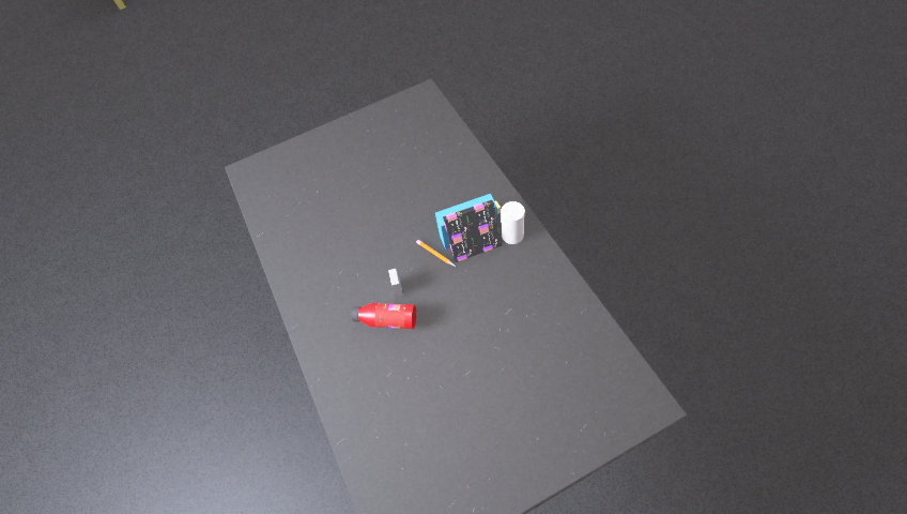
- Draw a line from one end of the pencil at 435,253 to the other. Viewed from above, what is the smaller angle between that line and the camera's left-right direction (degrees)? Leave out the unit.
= 39
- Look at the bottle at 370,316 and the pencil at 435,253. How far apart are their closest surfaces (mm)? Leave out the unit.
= 127
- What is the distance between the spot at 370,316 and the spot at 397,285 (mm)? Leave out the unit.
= 83
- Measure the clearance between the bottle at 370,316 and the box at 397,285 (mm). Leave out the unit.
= 31
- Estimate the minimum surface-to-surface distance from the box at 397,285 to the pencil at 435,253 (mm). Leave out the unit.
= 91
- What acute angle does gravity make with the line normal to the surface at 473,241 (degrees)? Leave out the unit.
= 72
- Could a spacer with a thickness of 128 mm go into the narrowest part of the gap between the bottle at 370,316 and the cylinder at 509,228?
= Yep.
